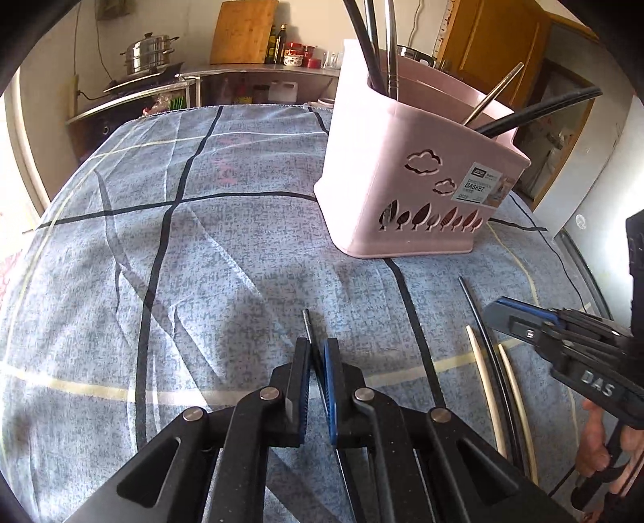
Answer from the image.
Ranking pixel column 219, row 136 and the cream chopstick at column 488, row 384 by depth, the farther comes out as pixel column 219, row 136.
The camera depth at the thin black chopstick at column 307, row 322 is 13.5 centimetres.
The camera's distance to the cloth-covered table at column 201, row 262 comes out to 14.5 centimetres.
The z-distance from the camera to pixel column 309, row 163 is 23.6 centimetres.
Comparing pixel column 201, row 351 and pixel column 389, row 238, the smaller distance from the camera belongs to pixel column 201, row 351.
distance from the thin black chopstick at column 307, row 322 to the cream chopstick at column 488, row 384 is roughly 12.8 centimetres
